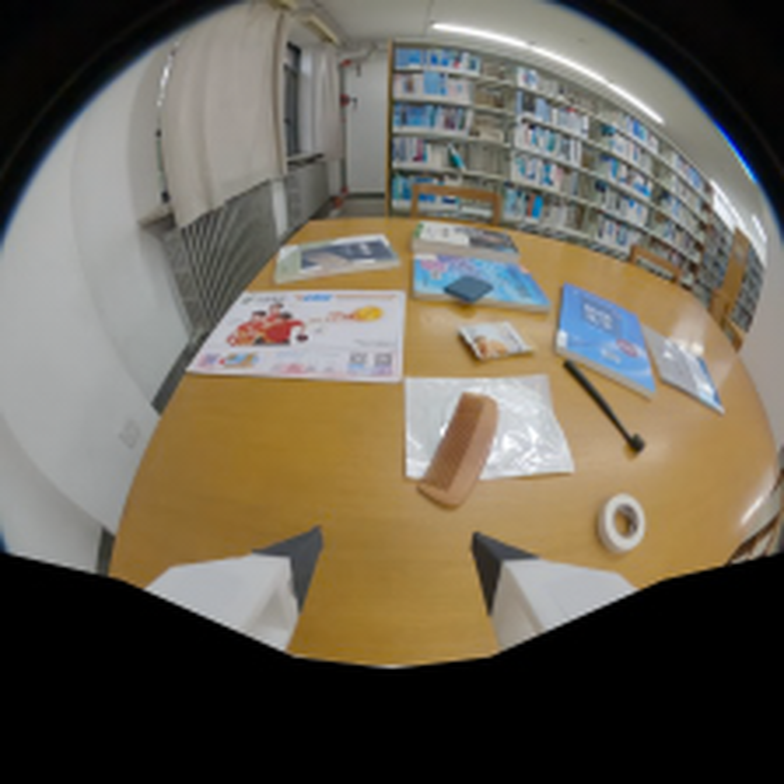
will need to grip the brown comb, how wide is it
(A) 9 centimeters
(B) 2 centimeters
(C) 5 centimeters
Answer: (C) 5 centimeters
Which one is more distant from the lens: the wooden table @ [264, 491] or the blue booklet?
(A) the blue booklet
(B) the wooden table
Answer: (A) the blue booklet
Kindly provide the distance between the colourful poster @ [299, 337] and the black toothbrush @ [603, 407].
(A) 23 centimeters
(B) 44 centimeters
(C) 12 centimeters
(D) 6 centimeters
Answer: (B) 44 centimeters
